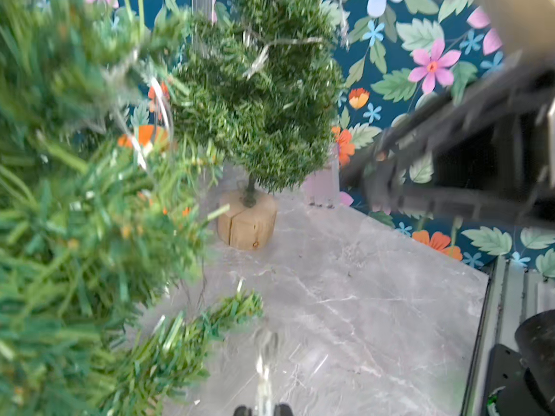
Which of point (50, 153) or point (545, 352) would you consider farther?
point (545, 352)

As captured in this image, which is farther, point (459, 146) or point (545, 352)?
point (545, 352)

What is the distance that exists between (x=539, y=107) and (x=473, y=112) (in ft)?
0.07

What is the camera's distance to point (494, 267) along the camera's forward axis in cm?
58.2

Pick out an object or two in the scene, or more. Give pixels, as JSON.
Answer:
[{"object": "string light", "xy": [263, 377]}]

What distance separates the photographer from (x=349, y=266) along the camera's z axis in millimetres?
514

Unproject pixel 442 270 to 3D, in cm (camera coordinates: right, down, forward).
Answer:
(27.8, 10.2, 54.2)

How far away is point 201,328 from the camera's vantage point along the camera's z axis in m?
0.17

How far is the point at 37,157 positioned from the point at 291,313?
364mm

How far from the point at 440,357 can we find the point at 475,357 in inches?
2.06

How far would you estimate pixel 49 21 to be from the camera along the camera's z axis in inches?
3.92

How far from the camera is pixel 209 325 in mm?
176

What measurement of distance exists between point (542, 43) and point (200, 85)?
0.988 feet

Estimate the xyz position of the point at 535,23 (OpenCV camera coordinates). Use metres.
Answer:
(0.116, -0.077, 0.156)

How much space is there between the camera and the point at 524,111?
0.421 feet

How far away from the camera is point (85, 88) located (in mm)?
107

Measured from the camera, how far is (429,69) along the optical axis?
56.4cm

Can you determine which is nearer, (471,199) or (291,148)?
(471,199)
